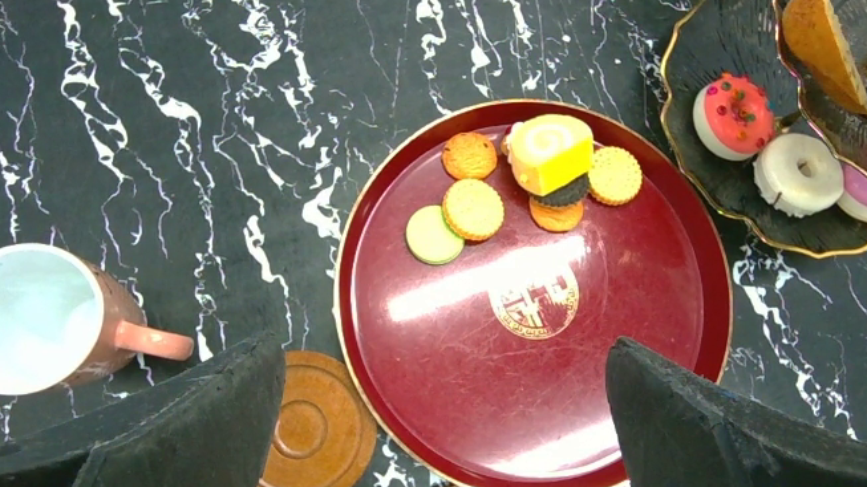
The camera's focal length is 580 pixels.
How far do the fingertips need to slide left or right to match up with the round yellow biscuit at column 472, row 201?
1.8 cm right to line up with the round yellow biscuit at column 472, row 201.

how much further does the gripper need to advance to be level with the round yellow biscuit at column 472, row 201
Estimated 23.8 cm.

